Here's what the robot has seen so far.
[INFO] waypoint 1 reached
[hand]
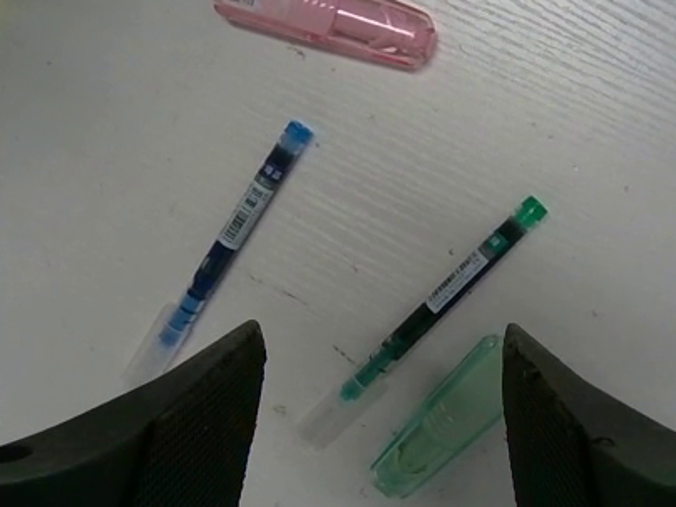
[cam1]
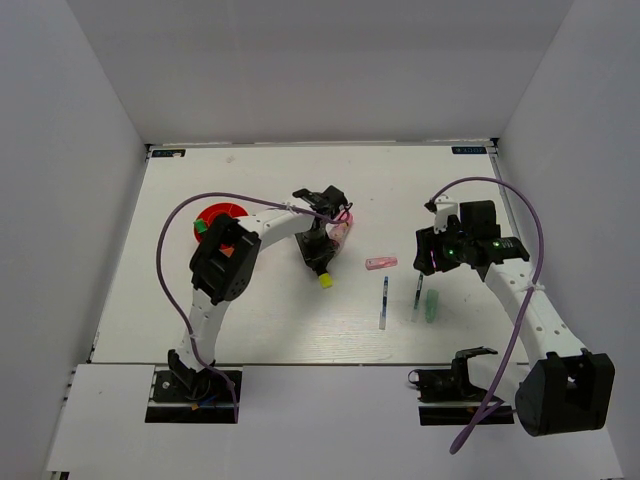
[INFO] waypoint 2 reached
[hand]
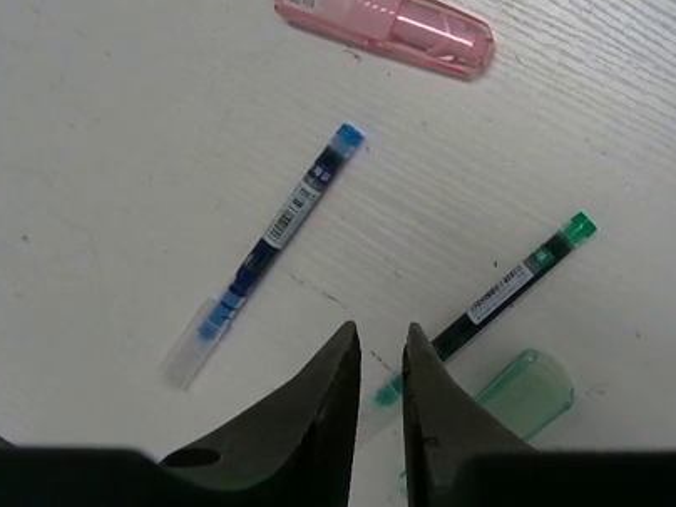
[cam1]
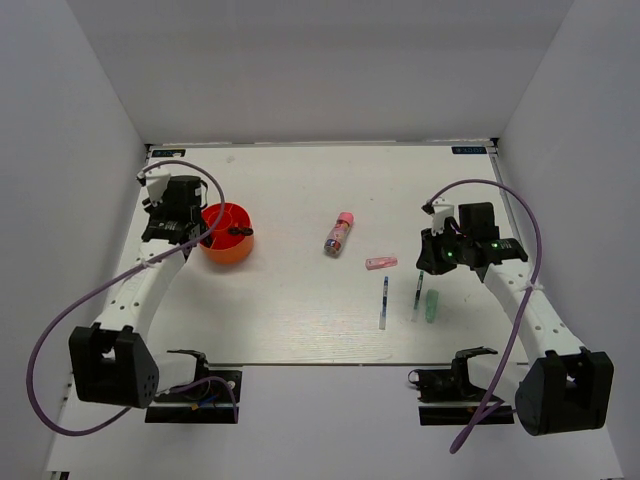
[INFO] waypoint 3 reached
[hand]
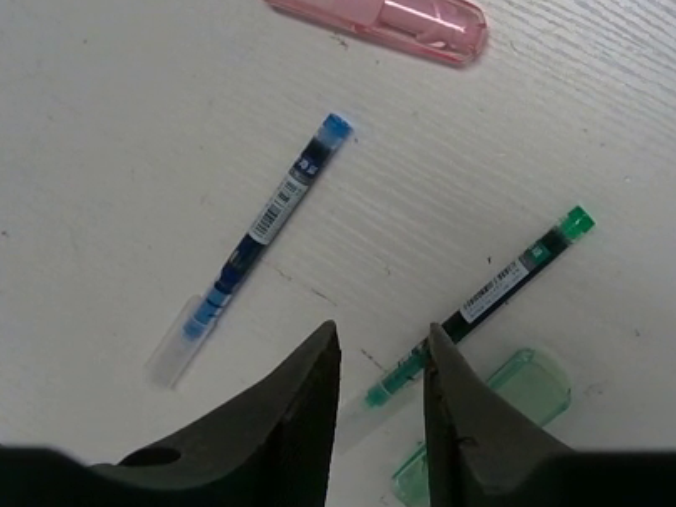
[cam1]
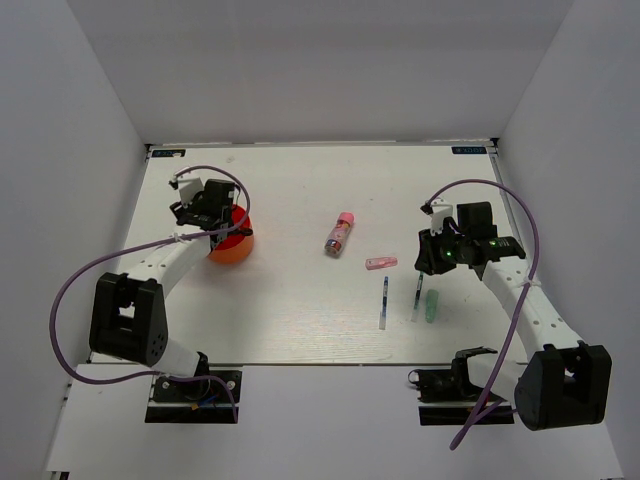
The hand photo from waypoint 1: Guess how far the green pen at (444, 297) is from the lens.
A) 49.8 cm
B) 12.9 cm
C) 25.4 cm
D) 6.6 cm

C

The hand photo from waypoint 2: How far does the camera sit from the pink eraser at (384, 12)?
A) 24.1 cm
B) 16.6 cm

A

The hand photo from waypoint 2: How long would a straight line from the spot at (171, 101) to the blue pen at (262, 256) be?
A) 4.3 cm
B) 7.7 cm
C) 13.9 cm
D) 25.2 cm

B

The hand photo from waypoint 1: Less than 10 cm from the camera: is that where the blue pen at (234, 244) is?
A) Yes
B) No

B

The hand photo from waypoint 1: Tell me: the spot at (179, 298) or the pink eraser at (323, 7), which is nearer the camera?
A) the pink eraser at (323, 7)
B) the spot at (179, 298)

A

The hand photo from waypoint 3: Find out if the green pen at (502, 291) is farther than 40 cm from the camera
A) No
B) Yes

A

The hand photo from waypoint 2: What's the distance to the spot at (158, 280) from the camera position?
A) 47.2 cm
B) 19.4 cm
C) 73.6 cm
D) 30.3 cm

D

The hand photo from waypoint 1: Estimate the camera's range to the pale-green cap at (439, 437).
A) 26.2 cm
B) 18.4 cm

A

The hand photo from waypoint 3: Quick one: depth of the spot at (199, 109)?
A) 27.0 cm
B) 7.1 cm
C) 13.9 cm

A

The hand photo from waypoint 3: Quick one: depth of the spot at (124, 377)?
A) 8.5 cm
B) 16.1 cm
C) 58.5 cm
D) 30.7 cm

D

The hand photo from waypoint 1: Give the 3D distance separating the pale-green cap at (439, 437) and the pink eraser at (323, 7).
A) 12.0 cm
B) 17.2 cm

B

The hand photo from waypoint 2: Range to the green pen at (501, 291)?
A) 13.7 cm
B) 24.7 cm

B

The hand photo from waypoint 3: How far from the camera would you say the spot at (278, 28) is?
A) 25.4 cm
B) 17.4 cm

A

